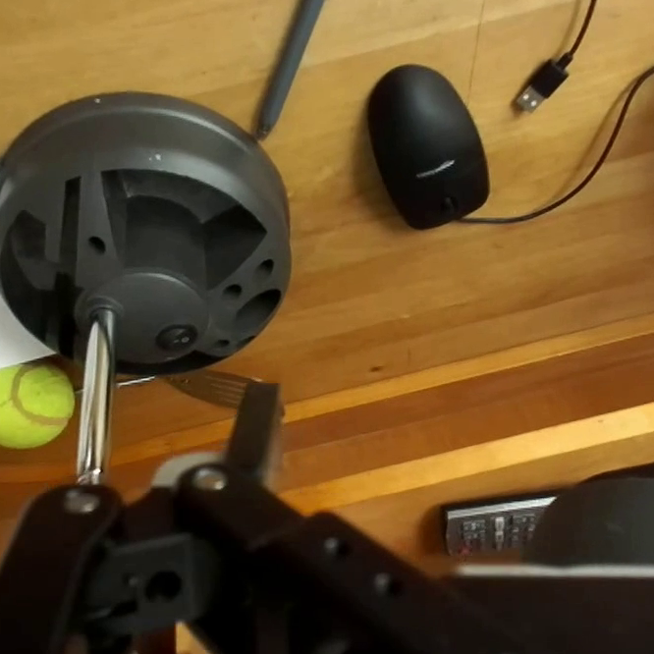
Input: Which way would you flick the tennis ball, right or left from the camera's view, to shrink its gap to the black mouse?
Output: right
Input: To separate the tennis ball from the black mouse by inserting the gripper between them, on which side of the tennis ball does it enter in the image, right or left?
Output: right
